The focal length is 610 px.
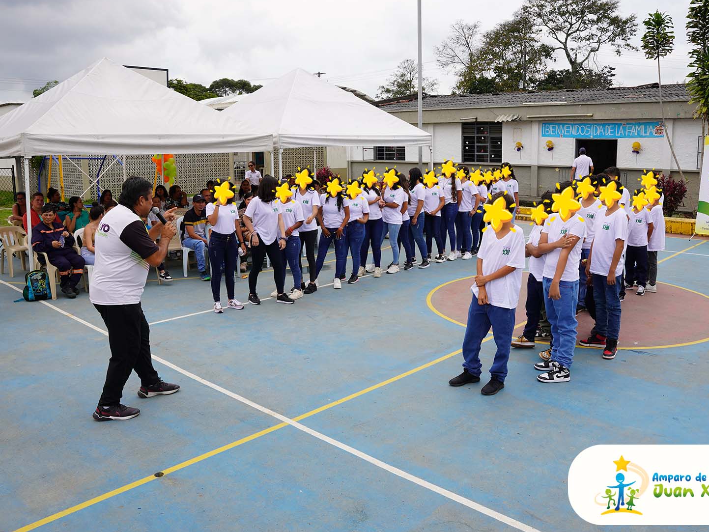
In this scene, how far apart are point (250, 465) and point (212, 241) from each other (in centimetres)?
454

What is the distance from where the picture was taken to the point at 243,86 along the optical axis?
6275 centimetres

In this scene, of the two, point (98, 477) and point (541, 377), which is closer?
point (98, 477)

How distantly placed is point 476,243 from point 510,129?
11299mm

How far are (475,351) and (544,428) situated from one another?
1.05m

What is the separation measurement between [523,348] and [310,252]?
13.1 ft

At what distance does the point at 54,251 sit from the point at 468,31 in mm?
40384

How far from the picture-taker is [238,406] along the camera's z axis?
5.45 metres

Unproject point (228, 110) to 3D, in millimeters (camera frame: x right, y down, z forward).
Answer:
(-2922, -3624, 14260)

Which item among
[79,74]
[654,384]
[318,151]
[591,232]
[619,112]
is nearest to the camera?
[654,384]

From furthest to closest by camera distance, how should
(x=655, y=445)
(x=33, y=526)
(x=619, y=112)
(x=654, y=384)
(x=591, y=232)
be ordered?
1. (x=619, y=112)
2. (x=591, y=232)
3. (x=654, y=384)
4. (x=655, y=445)
5. (x=33, y=526)

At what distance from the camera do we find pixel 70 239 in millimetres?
9747

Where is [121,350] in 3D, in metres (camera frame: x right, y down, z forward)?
(-1.93, 0.71, 5.12)

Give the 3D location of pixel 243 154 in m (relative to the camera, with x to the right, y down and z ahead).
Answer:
(-5.26, -5.30, 29.21)

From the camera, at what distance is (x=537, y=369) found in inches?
246

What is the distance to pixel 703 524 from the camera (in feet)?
12.0

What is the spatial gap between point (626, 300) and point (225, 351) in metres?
5.73

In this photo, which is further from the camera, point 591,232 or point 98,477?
point 591,232

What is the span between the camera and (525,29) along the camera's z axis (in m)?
38.4

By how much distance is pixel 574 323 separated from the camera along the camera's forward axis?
19.4ft

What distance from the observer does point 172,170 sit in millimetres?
20245

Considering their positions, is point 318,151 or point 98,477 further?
point 318,151

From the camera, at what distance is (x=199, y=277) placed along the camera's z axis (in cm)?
1091
